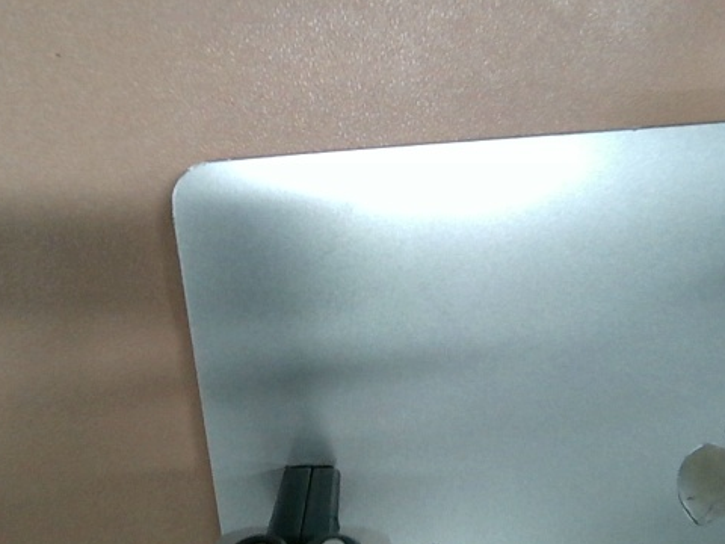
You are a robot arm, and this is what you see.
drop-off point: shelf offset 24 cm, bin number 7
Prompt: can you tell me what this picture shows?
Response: a flat silvery panel with a rounded corner lies on a tan surface, with black gripper fingers over it and part of a roundish spot at the right edge.

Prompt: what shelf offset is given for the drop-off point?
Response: the shelf offset is 24 cm.

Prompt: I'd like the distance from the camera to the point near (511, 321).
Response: 6.4 inches

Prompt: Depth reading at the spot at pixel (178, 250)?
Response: 5.6 inches

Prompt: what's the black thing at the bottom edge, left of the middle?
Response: it looks like the tips of the gripper's black fingers, held together.

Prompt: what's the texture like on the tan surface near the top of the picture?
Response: it has a fine, grainy texture with little shiny specks.

